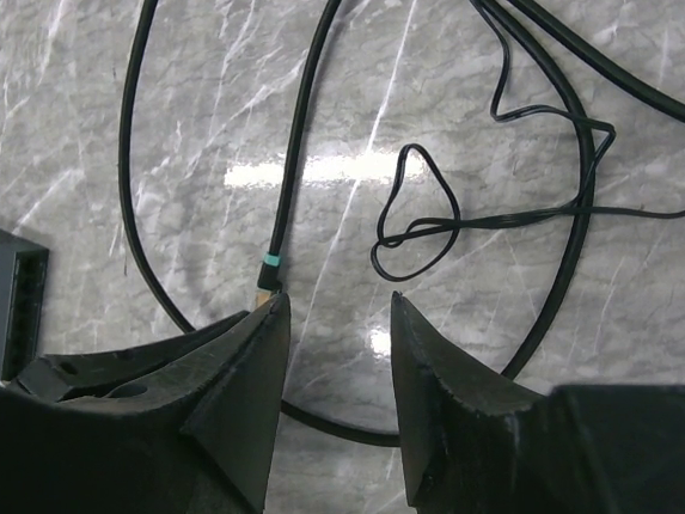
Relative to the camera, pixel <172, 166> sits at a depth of 311 millimeters.
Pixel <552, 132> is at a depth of 225 millimeters.
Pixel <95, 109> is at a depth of 331 millimeters.
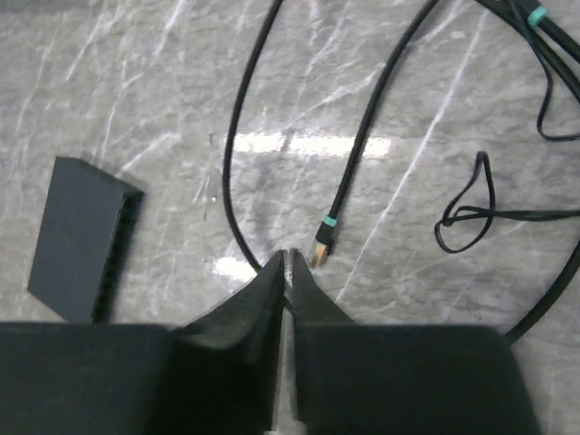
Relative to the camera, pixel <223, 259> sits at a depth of 342 millimeters.
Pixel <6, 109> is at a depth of 458 millimeters.
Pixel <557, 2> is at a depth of 228 millimeters.
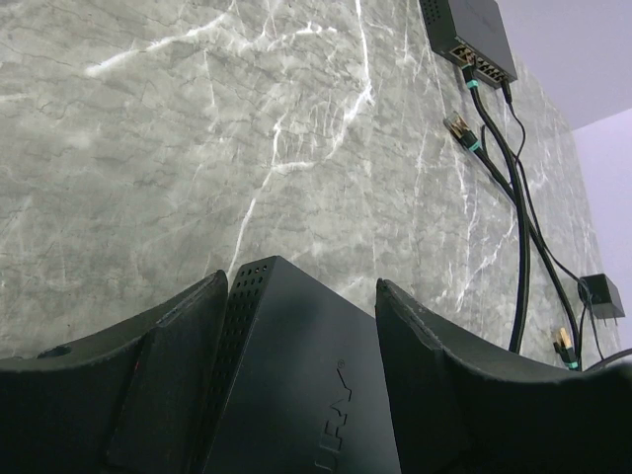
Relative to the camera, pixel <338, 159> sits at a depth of 224 millimeters.
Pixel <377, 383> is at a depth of 164 millimeters.
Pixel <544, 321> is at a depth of 400 millimeters.
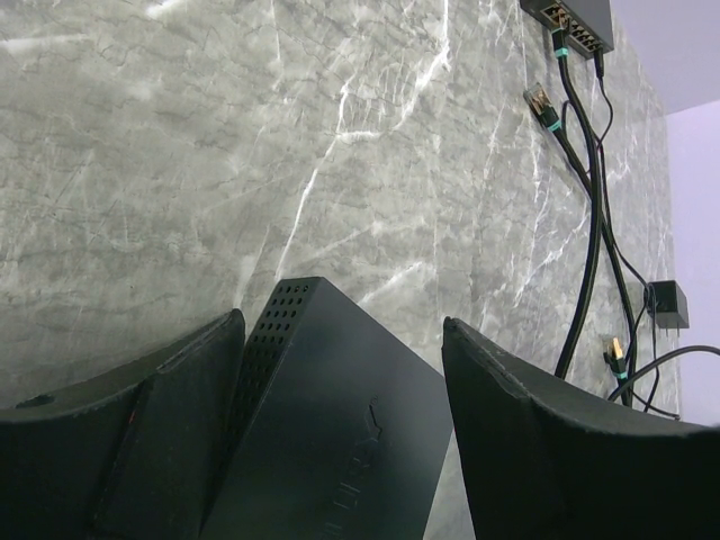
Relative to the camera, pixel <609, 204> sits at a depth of 470 millimeters.
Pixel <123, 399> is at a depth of 77 millimeters.
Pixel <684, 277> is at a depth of 695 millimeters.
